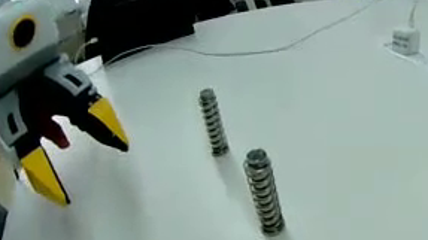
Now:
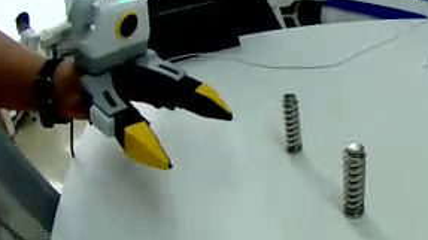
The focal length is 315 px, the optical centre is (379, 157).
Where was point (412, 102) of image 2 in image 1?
[364, 86]
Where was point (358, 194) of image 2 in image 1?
[272, 209]
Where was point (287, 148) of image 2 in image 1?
[212, 150]
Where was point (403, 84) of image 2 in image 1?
[357, 65]
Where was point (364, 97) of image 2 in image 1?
[310, 83]
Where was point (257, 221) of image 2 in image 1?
[172, 239]
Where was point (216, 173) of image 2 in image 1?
[142, 183]
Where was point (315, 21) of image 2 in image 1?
[288, 2]
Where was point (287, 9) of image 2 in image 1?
out of view
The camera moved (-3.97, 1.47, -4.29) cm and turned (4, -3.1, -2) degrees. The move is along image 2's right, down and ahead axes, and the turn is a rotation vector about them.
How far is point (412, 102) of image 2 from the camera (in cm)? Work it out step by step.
In image 1: (364, 86)
Lens distortion: small
Without the rotation = (364, 86) rotated by (-4, 3.1, 2) degrees = (383, 109)
Disparity in x = 383 - 412 = -29 px
Pixels from centre = 383 - 379 = 4 px
Depth = (focal length · move right - pixels from centre · move ahead) / disparity = (315 · (-3.97) - 4 · (-4.29)) / (-29) = (-1250.55 - (-17.16)) / (-29) = -1233.39 / (-29) = 42.5 cm
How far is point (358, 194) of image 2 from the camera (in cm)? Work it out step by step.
In image 1: (272, 209)
Lens distortion: too large to triangulate
Estimated depth ≈ 22.2 cm
